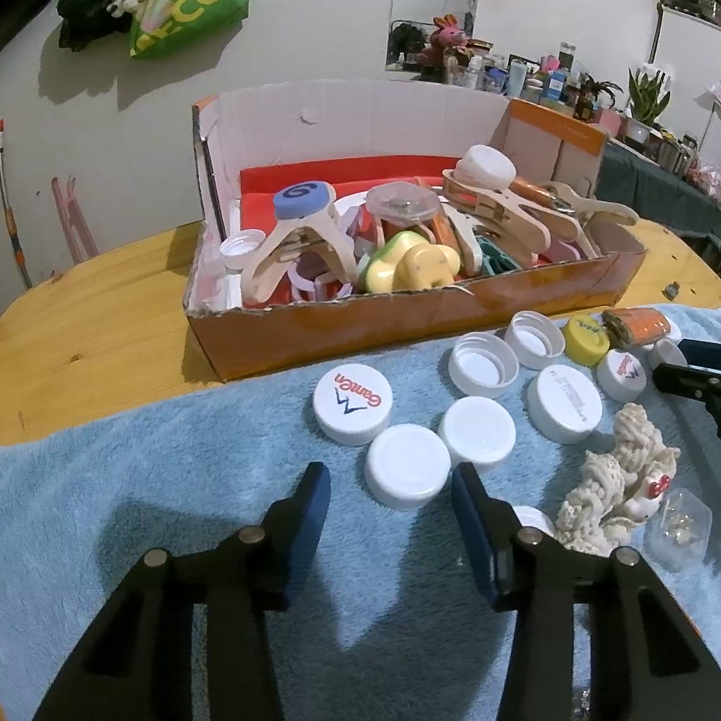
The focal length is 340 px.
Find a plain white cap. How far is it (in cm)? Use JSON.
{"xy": [406, 474], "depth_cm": 11.7}
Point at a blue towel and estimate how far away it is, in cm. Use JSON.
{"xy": [111, 499], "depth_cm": 10.5}
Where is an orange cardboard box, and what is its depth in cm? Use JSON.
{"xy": [390, 326], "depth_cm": 14.7}
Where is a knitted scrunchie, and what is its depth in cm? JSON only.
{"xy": [619, 479], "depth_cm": 10.6}
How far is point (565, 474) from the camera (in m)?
0.132
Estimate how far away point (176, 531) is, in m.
0.104
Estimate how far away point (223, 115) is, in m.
0.180
